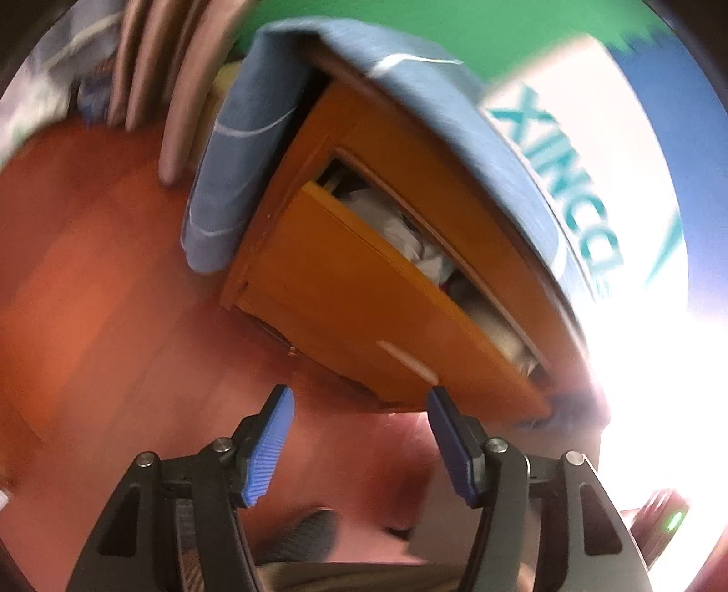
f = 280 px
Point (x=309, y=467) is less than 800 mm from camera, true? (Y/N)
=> Y
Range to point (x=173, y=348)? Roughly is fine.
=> 385 mm
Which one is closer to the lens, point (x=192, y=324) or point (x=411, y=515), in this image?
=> point (x=192, y=324)
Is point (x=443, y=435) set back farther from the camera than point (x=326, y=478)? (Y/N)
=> N
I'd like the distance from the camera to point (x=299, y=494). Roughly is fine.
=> 429 mm
